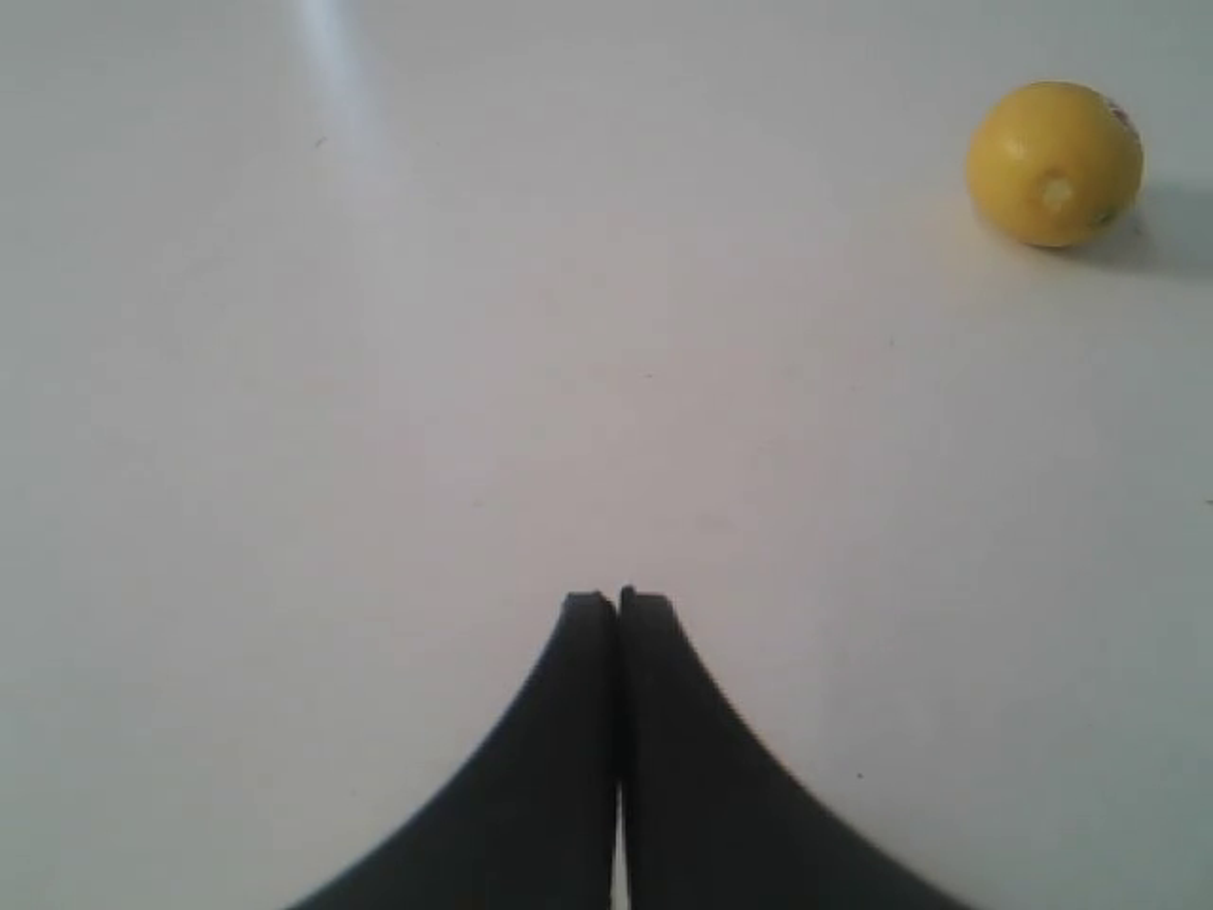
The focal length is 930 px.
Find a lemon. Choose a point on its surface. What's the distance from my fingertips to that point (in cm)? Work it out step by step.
Where the fingertips would meet: pixel (617, 661), depth ≈ 12.0 cm
Lemon: pixel (1056, 160), depth ≈ 33.5 cm
Ahead = object depth − fingertip depth = 33.5 − 12.0 = 21.5 cm
Right of the fingertips ≈ 15.9 cm
Down from the fingertips ≈ -12.2 cm
Straight-line distance = √(ahead² + right² + down²) = √(21.5² + 15.9² + (-12.2)²) = 29.4 cm
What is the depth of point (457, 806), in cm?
7.2
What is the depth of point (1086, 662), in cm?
24.8
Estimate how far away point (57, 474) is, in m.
0.32
